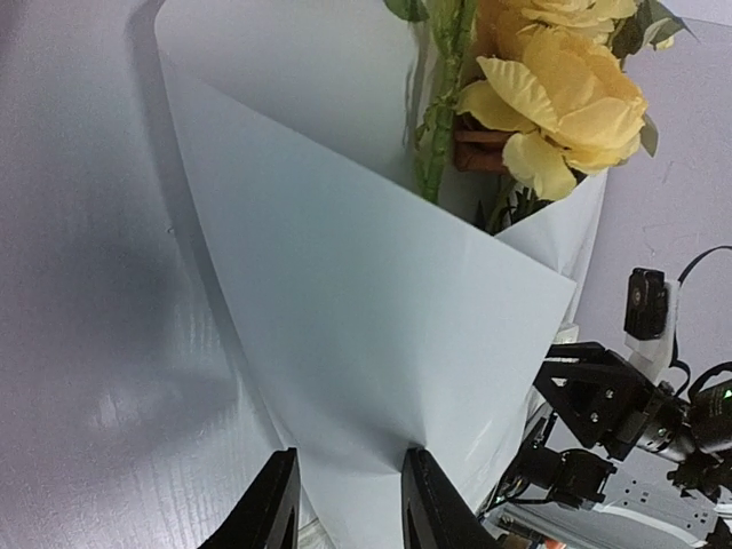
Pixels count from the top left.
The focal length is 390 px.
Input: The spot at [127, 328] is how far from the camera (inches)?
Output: Roughly 3.0in from the viewpoint.
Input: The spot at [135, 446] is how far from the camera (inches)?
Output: Roughly 3.3in from the viewpoint.
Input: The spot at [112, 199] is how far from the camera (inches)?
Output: Roughly 2.6in from the viewpoint.
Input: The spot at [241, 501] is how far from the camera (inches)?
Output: Roughly 2.6in from the viewpoint.
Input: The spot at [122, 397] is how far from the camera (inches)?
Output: Roughly 3.1in from the viewpoint.
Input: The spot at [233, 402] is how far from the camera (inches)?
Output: Roughly 4.1in from the viewpoint.
